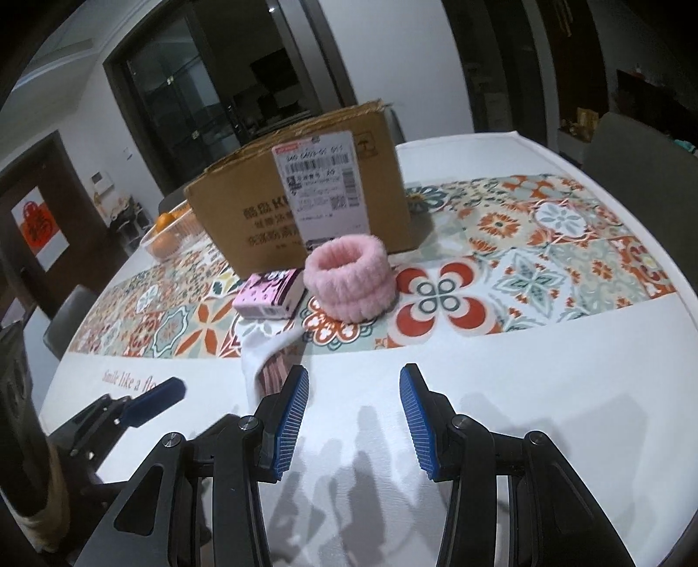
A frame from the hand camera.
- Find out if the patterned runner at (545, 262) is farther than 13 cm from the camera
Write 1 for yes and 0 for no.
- 1
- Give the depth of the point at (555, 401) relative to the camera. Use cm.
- 13.4 cm
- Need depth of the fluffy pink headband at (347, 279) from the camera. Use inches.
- 8.2 in
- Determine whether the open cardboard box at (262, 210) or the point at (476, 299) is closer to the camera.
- The point at (476, 299)
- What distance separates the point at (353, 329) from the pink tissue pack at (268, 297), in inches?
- 3.6 in
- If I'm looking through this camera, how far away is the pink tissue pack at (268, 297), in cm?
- 25.6 cm
